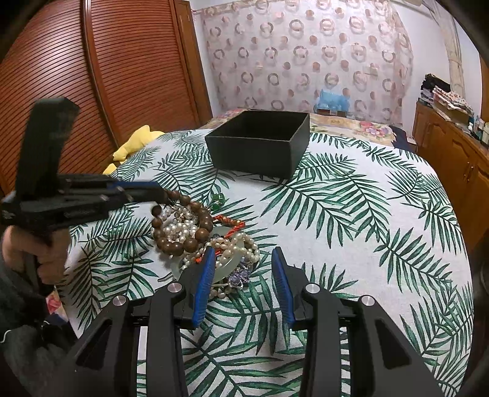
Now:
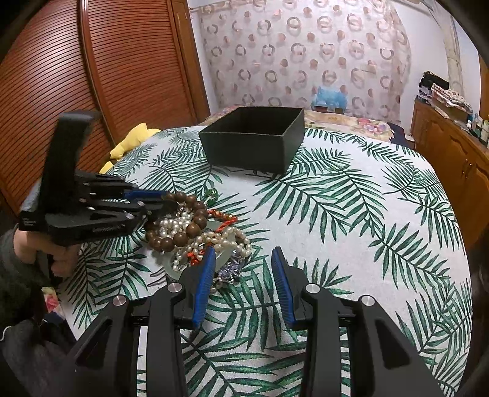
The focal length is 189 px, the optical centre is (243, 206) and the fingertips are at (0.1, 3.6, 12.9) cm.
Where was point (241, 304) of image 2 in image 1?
[250, 309]
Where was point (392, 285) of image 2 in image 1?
[397, 289]
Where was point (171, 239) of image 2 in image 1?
[181, 244]
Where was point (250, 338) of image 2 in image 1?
[260, 342]
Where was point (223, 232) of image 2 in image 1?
[233, 238]
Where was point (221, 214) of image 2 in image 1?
[228, 219]
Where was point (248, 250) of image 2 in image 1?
[257, 256]
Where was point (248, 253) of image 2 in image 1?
[257, 258]
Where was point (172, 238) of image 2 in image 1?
[182, 243]
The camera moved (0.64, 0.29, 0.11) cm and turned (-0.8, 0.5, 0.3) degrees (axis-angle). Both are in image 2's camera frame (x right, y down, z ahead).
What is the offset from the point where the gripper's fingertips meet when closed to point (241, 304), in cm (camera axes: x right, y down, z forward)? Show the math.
Same point in image 1: (250, 309)
Lens distortion: too large to triangulate
Depth ≈ 13.4 cm
Right of the camera ≈ -0.2 cm
Down from the camera ≈ 7.8 cm
From the fingertips = (right, down, depth) − fingertips = (-0.2, 7.8, 13.4) − (0.1, 3.6, 12.9) = (-0.3, 4.2, 0.5) cm
Between the fingers? no
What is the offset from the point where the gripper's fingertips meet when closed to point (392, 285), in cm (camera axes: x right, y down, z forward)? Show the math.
Same point in image 1: (397, 289)
Lens distortion: too large to triangulate
Depth ≈ 11.3 cm
Right of the camera ≈ 12.9 cm
Down from the camera ≈ 6.9 cm
From the fingertips = (right, down, depth) − fingertips = (12.9, 6.9, 11.3) − (0.1, 3.6, 12.9) = (12.8, 3.3, -1.6) cm
Between the fingers? no
